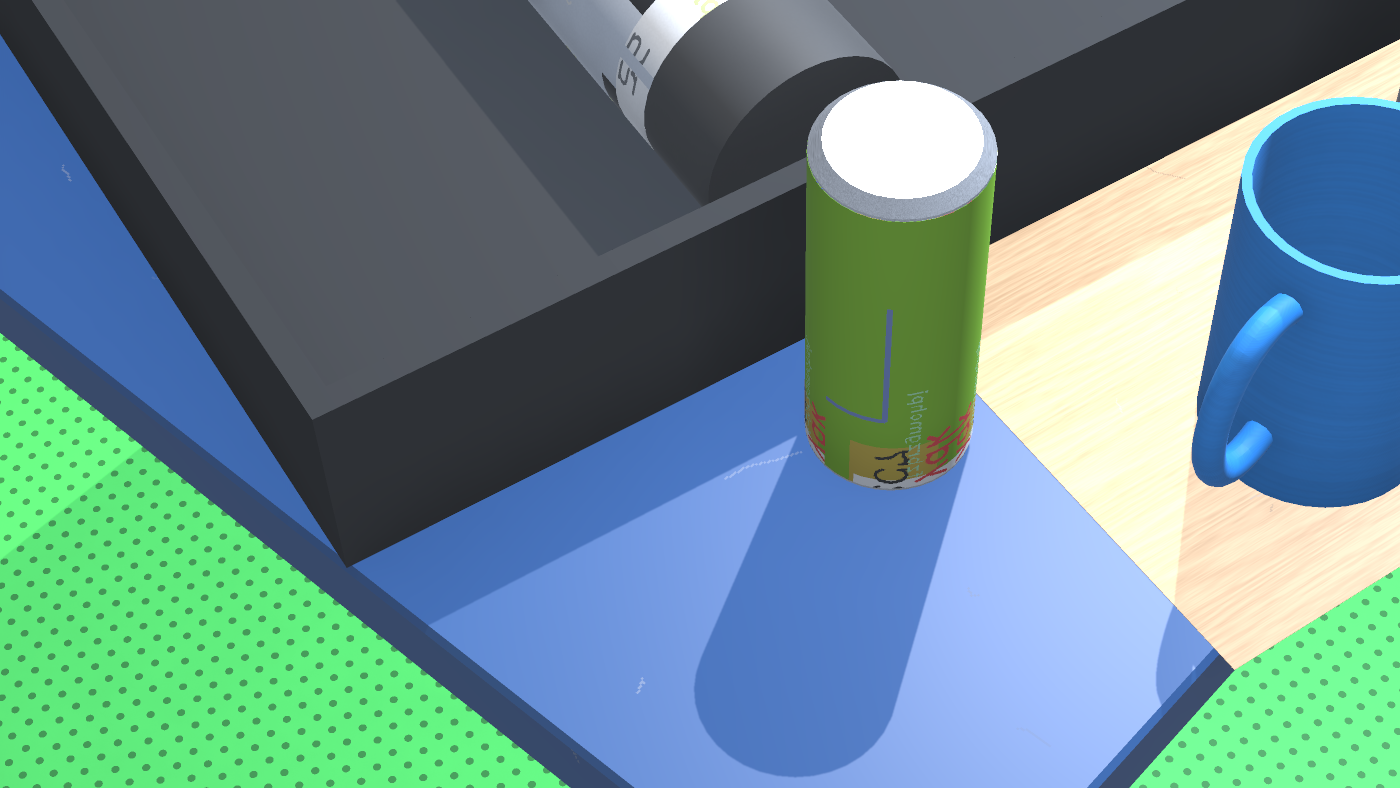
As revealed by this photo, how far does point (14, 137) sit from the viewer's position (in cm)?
93.1

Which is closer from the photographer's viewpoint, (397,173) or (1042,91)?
(1042,91)

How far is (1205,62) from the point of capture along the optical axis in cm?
88.3

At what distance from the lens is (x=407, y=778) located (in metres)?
1.65

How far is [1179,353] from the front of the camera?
33.75 inches

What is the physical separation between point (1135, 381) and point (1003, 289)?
0.06 meters

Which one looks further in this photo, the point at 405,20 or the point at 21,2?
the point at 405,20

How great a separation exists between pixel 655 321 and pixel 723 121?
70 mm

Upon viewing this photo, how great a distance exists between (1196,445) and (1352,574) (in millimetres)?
78

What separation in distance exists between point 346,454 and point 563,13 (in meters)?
0.20

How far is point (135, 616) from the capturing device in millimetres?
1731

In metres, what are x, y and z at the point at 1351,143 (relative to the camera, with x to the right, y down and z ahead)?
(0.194, -0.075, 0.790)

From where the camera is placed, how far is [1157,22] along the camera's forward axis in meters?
0.85

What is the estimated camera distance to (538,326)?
0.78m

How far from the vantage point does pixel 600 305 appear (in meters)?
0.79

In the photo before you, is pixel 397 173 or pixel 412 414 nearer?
pixel 412 414

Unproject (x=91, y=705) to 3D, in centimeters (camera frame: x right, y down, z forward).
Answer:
(-38.8, 19.9, 169.0)
